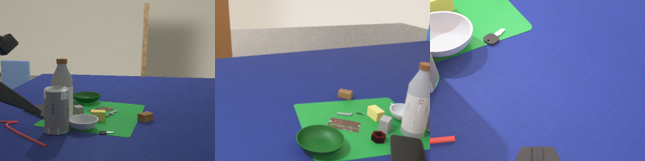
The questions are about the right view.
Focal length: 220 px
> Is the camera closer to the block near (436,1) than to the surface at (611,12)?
yes
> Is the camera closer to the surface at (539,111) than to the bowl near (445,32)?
yes
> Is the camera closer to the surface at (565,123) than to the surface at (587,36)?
yes
